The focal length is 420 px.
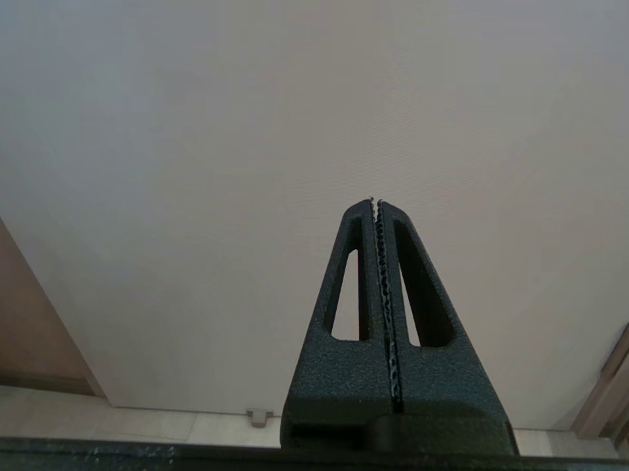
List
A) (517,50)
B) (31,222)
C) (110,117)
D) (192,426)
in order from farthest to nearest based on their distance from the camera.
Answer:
1. (192,426)
2. (31,222)
3. (110,117)
4. (517,50)

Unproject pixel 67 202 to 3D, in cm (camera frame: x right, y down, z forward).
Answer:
(-33.5, -4.5, 58.9)

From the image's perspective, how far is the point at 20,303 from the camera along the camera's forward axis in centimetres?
81.4

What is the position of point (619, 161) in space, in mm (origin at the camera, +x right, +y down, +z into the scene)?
(333, -80, 441)

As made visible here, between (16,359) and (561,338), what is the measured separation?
108.2cm

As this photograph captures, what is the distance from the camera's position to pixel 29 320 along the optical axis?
0.85 m

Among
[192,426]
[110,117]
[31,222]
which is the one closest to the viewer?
[110,117]

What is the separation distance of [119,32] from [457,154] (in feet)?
1.25

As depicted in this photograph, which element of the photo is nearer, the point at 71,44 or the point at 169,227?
the point at 71,44

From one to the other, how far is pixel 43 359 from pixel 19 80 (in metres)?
0.67

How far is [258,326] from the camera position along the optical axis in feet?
2.26

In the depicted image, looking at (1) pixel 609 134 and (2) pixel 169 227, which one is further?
(2) pixel 169 227

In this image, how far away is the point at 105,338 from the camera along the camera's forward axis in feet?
2.53

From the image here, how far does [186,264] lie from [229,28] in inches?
13.31

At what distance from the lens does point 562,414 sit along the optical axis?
72.5 cm

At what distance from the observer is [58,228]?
24.50 inches

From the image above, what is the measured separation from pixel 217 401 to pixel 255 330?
0.818 feet

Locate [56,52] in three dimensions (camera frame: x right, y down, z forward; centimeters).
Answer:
(-27.9, -19.9, 46.9)

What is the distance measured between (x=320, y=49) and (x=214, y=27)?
0.11 meters

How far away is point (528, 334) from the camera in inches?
24.32

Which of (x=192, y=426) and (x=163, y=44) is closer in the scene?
(x=163, y=44)

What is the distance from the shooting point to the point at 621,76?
392mm

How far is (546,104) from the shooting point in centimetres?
41.9
